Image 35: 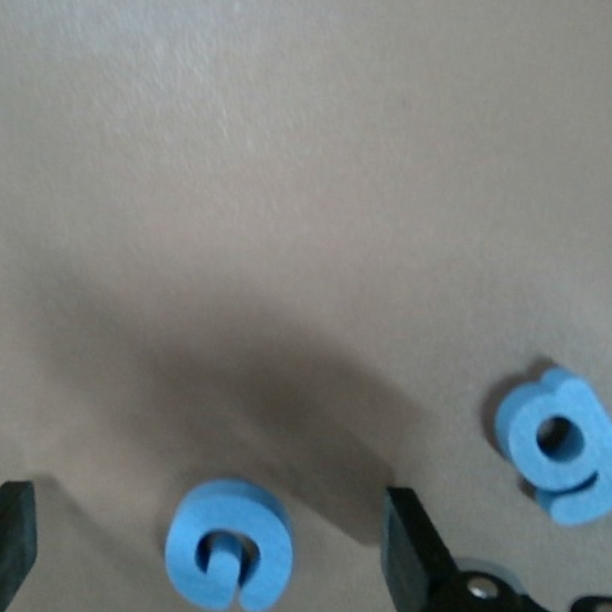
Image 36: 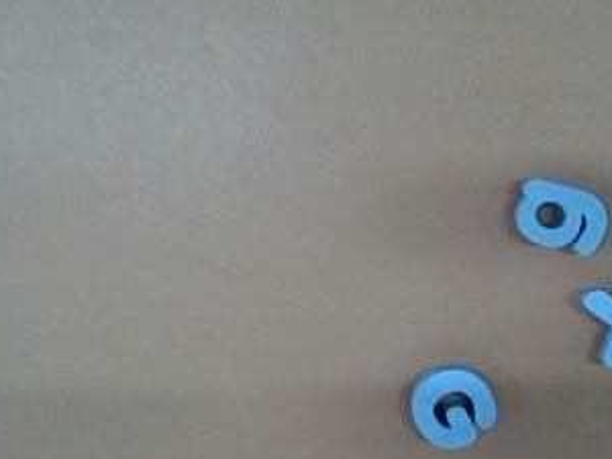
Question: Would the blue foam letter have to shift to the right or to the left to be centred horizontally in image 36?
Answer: Left

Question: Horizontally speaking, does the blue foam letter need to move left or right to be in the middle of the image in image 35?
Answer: Right

